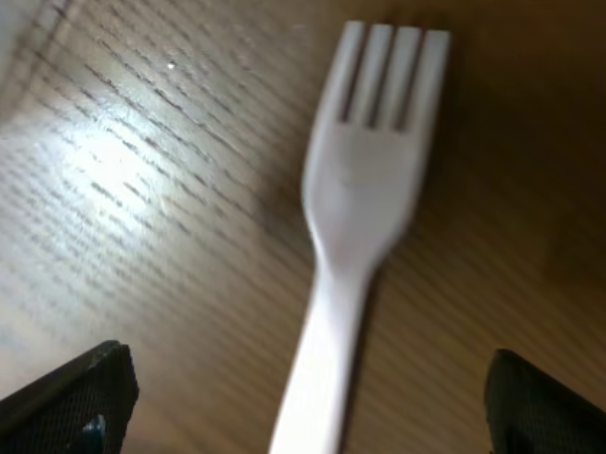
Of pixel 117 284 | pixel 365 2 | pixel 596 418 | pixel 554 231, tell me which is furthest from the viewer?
pixel 117 284

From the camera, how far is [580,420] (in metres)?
0.07

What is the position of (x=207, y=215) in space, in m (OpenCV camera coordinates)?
(-0.025, -0.003, 0.124)

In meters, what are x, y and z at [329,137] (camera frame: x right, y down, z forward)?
(0.006, -0.021, 0.109)

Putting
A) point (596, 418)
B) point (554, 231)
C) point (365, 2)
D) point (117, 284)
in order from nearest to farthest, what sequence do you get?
point (596, 418)
point (365, 2)
point (554, 231)
point (117, 284)

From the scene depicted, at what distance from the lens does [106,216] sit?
0.13m

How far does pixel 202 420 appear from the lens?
0.16 metres

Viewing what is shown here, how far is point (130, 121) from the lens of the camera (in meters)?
0.11

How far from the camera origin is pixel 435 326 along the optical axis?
0.13 meters

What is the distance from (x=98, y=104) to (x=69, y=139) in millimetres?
13

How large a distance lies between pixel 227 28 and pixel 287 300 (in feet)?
0.24

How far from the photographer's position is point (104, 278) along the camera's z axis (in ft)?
0.45

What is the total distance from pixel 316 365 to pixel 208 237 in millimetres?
49

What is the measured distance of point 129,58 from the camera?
4.17 inches

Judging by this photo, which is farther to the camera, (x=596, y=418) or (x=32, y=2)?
(x=32, y=2)

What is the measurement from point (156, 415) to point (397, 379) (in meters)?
0.09

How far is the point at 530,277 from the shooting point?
0.12m

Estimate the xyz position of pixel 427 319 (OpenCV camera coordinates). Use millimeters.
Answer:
(35, 26, 132)

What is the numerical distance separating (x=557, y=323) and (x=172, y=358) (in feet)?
0.38

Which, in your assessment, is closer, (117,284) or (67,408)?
(67,408)

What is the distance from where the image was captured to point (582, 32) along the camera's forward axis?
3.68 inches

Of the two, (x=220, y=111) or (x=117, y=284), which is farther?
(x=117, y=284)

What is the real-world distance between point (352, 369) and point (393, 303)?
28mm
